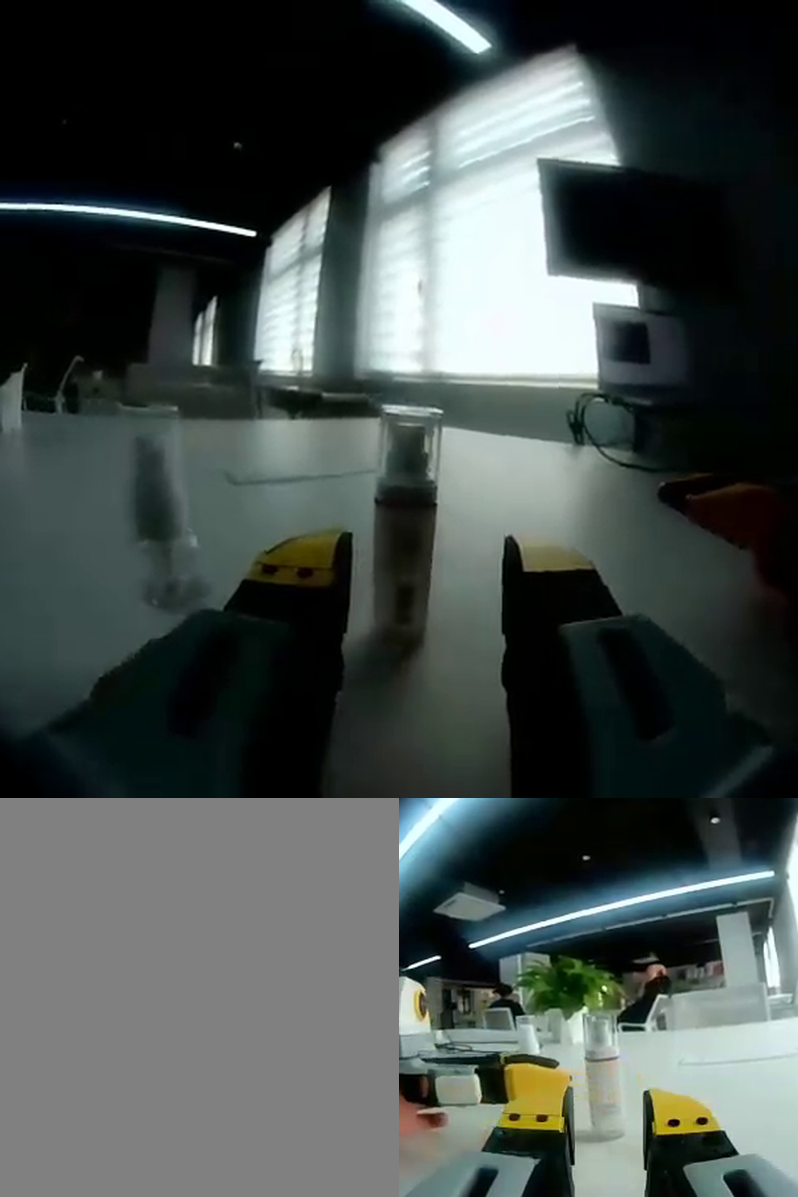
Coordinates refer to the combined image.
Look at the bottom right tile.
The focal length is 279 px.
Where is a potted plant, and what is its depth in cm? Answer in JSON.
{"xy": [566, 990], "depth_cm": 91.9}
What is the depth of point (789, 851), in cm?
304.0
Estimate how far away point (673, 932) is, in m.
5.487
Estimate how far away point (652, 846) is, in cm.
301.8
